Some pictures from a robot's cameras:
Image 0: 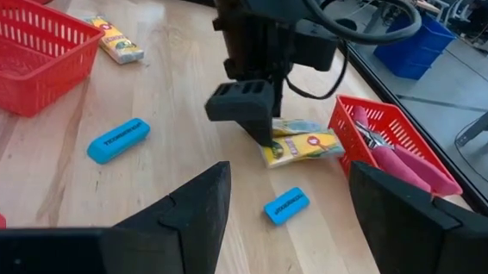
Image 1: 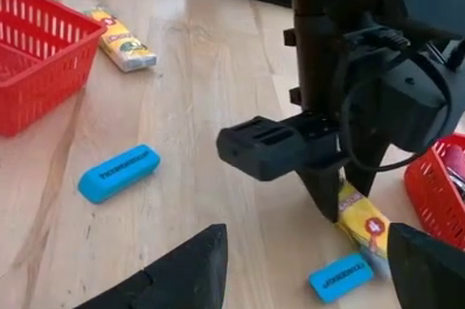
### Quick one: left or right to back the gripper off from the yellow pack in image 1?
right

